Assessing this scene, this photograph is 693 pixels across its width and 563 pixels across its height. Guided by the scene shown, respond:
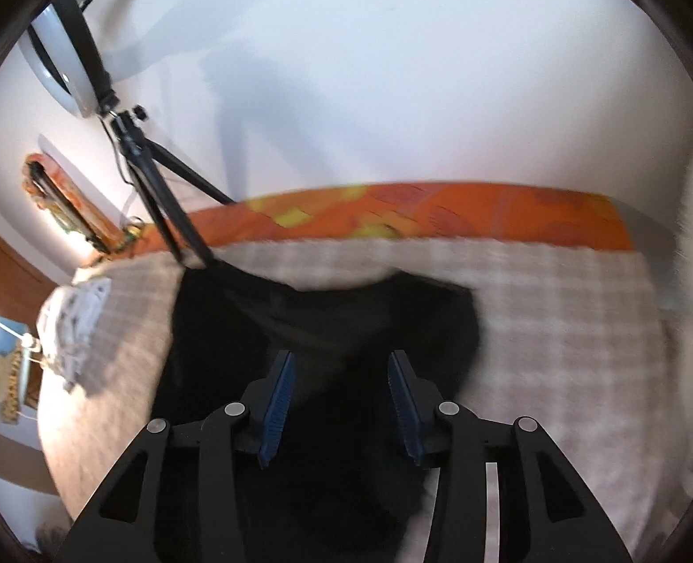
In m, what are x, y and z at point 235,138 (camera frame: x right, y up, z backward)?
(-0.120, 0.157, -0.251)

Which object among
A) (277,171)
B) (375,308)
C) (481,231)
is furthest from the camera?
(277,171)

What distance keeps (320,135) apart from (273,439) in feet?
0.842

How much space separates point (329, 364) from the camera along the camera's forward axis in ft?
0.589

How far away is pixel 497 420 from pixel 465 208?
0.606ft

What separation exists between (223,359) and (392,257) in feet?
0.537

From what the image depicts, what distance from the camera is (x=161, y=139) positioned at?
24.7 centimetres

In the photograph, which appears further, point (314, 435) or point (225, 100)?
point (225, 100)

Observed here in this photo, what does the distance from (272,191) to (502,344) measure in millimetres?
298

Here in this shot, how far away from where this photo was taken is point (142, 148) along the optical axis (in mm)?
190

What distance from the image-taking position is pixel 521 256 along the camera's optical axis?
0.610 ft

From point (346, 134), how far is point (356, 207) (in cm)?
7.6

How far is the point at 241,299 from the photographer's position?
0.236m

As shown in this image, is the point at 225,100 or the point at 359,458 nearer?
the point at 359,458

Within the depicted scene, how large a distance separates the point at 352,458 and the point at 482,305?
13.5 cm

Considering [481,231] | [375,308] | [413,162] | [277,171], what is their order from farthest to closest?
[277,171] > [413,162] > [481,231] > [375,308]

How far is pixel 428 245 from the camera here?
8.50 inches

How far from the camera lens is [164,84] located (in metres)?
0.179

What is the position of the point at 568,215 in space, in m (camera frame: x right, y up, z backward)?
(0.217, 0.066, -0.196)

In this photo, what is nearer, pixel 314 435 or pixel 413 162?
pixel 314 435

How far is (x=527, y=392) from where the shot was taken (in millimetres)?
138

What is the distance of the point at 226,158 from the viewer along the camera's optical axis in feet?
0.914

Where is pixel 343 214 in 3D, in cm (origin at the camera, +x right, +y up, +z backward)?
(-0.3, 6.8, -27.1)
